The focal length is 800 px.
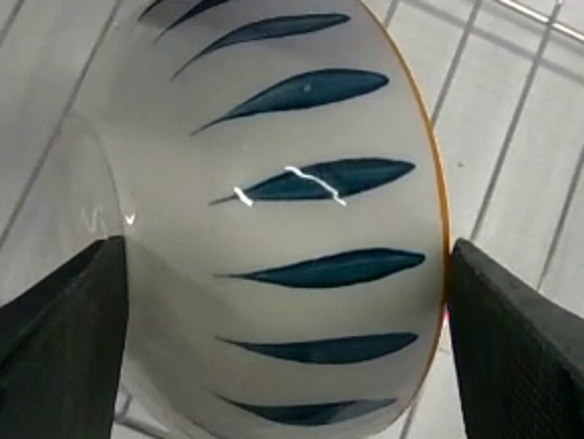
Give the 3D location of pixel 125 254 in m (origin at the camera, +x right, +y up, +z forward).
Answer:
(-0.030, -0.006, 0.142)

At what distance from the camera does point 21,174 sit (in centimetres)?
29.0

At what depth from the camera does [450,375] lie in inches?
12.07

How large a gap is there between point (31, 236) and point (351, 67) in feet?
0.595

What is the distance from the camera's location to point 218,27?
0.474ft

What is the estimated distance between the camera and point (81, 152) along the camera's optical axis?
15.5 cm

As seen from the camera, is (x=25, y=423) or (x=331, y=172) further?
(x=331, y=172)

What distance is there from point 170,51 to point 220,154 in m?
0.024

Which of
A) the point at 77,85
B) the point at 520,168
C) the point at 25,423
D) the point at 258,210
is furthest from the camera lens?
the point at 520,168

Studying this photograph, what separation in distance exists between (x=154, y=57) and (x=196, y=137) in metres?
0.020

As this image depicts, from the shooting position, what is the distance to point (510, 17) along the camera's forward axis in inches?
12.91

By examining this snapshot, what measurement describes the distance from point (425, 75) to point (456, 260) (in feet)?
0.617

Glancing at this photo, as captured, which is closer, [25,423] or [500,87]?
[25,423]

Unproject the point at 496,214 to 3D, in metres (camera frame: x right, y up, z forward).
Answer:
(0.081, 0.002, 0.317)

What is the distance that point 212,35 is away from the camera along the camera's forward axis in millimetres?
144

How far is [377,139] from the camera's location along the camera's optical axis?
142 mm

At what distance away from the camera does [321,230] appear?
137 mm

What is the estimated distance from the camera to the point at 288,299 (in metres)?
0.137

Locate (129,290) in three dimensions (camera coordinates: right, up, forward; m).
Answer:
(-0.029, -0.013, 0.144)

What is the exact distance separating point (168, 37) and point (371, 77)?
0.127 feet

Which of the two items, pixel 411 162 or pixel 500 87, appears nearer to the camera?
pixel 411 162

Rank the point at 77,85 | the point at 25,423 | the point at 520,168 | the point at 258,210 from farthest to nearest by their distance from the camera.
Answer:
the point at 520,168
the point at 77,85
the point at 258,210
the point at 25,423

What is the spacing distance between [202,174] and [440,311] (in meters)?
0.051
